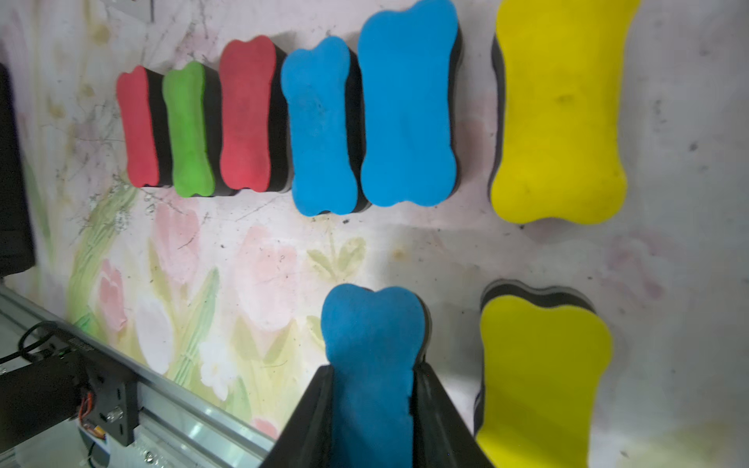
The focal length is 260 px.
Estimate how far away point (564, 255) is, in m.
0.101
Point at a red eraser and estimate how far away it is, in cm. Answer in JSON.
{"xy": [253, 103], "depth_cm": 13.3}
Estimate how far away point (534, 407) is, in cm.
9.3
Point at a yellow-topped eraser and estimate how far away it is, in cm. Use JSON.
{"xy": [547, 340], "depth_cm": 9.0}
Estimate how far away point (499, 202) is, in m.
0.091
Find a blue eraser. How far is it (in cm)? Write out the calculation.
Pixel: (409, 43)
Edge pixels: (364, 103), (451, 103)
Span in pixels = 451 - 364 = 87 px
Actual span ~ 3.4 cm
Depth = focal length * actual span / span in pixels = 260 * 3.4 / 87 = 10.2 cm
